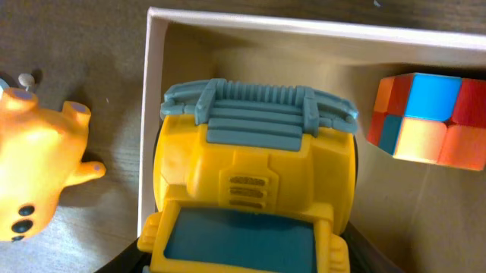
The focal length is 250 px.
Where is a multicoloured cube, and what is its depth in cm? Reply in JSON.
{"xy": [427, 129], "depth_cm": 14.2}
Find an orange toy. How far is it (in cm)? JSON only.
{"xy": [42, 133], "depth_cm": 18.5}
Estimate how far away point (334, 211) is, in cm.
6.7
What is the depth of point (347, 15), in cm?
18.5
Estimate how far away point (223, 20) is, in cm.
10.9
